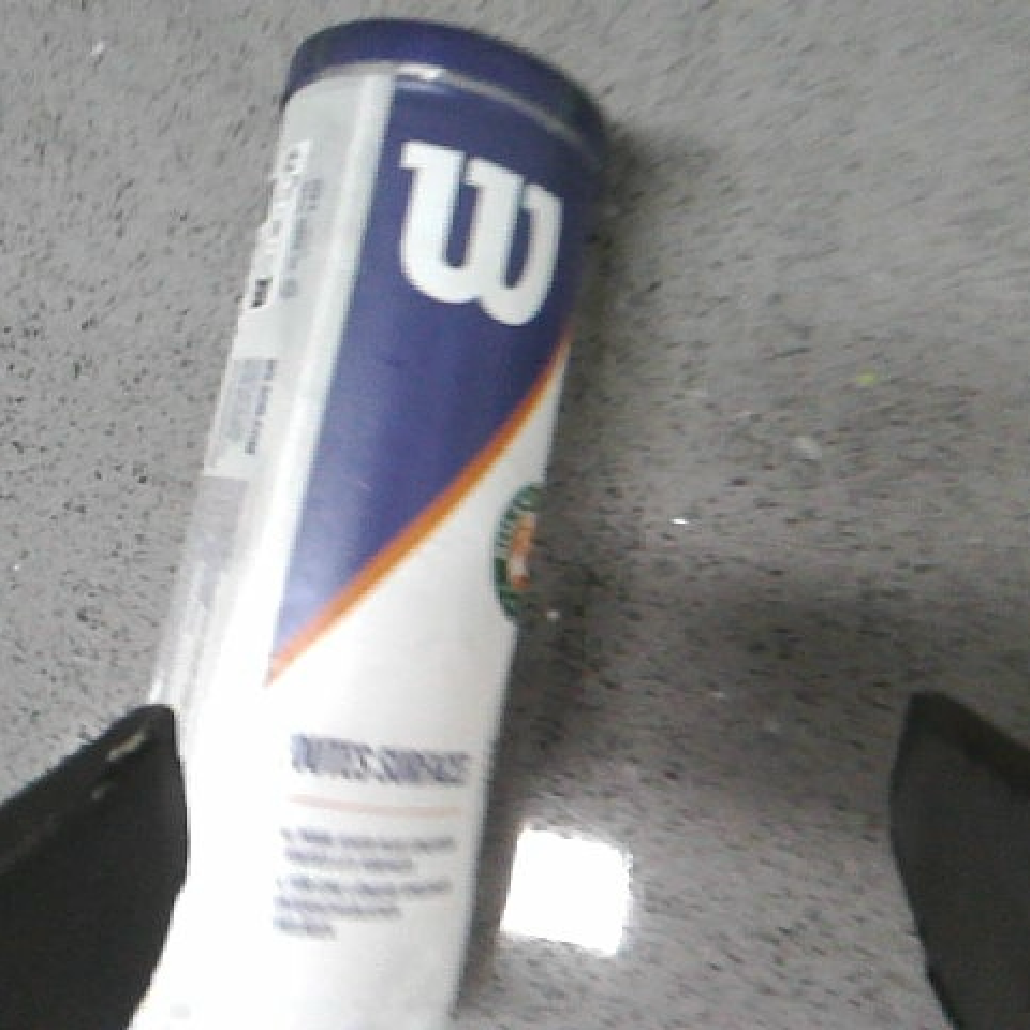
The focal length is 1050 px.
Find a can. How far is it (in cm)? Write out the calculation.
Pixel: (340, 644)
Edge pixels: (197, 510), (527, 569)
Apparent span = √((527 − 197)² + (569 − 510)²) = 335 px
Real span ≈ 6.8 cm
Depth = focal length × real span ÷ apparent span = 1050 × 6.8 ÷ 335 = 21.3 cm
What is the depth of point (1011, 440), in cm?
26.1
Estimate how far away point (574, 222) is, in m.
0.23
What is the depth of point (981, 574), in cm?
25.6
